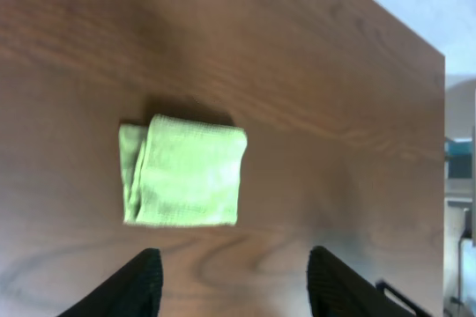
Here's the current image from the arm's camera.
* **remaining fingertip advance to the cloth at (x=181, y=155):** 21.6 centimetres.
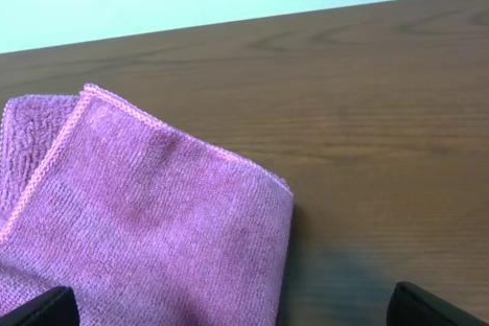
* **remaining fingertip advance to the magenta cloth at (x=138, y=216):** 7.6 centimetres.
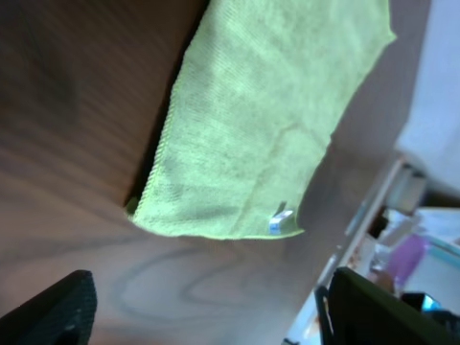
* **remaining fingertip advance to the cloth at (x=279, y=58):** 19.2 centimetres.
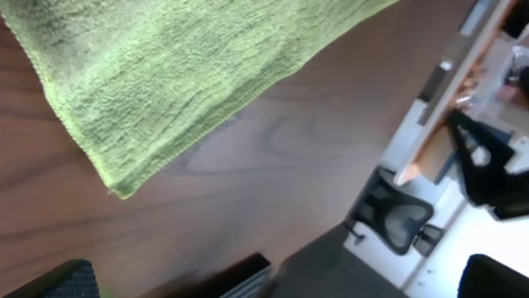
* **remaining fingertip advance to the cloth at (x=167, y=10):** 11.7 centimetres.
